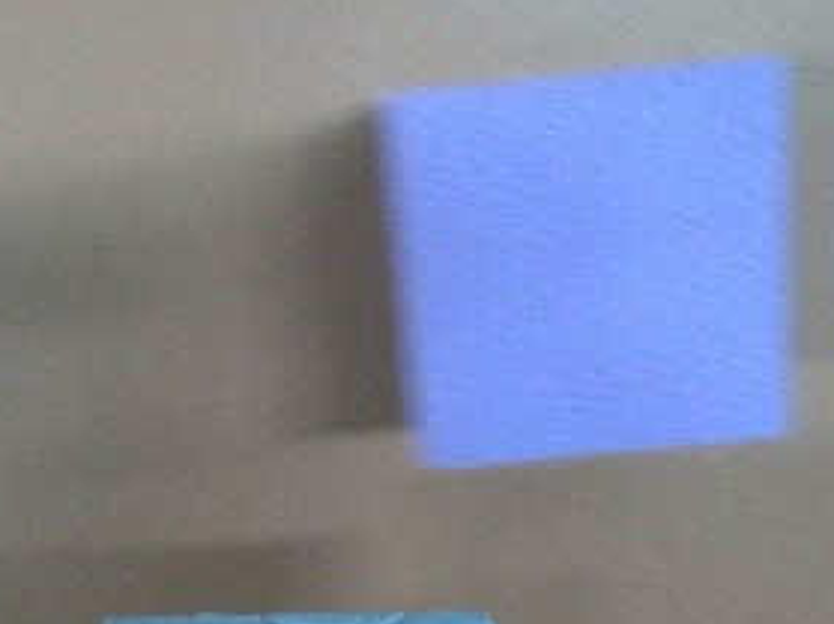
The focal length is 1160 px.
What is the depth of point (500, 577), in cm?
25.5
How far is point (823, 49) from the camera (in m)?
0.22
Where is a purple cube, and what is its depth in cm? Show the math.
Pixel: (599, 261)
Edge pixels: (393, 284), (791, 244)
Span in the image = sqrt((791 - 393)**2 + (284 - 244)**2) = 400 px
True span ~ 5.9 cm
Depth = focal length * true span / span in the image = 1160 * 5.9 / 400 = 17.1 cm
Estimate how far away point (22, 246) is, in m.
0.23
